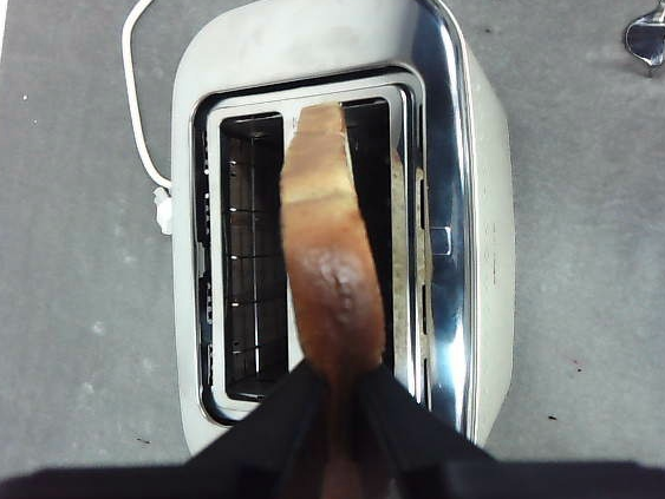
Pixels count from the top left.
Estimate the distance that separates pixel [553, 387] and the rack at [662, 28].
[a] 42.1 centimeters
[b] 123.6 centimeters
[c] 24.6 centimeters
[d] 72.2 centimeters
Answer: [c]
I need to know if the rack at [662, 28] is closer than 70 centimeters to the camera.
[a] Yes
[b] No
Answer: [a]
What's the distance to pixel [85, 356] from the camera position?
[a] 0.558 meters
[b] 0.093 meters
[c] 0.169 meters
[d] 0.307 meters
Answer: [a]
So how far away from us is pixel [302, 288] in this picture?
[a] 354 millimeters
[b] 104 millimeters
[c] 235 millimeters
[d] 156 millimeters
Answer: [b]
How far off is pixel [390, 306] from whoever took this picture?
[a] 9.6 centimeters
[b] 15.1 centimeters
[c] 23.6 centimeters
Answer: [c]
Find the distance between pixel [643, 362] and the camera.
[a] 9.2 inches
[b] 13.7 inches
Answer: [b]
